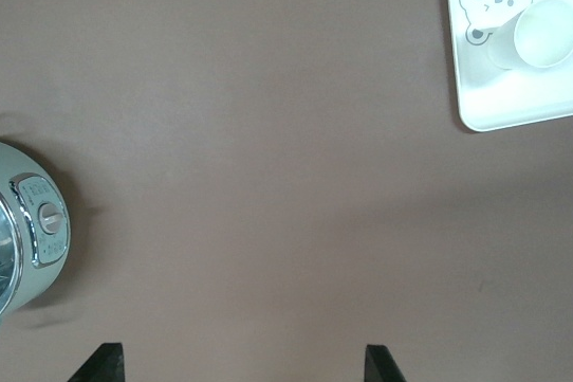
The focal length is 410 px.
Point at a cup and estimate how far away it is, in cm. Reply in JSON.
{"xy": [542, 35], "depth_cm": 49.9}
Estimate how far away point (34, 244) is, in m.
0.50
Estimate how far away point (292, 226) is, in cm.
60.9
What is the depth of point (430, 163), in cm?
58.8
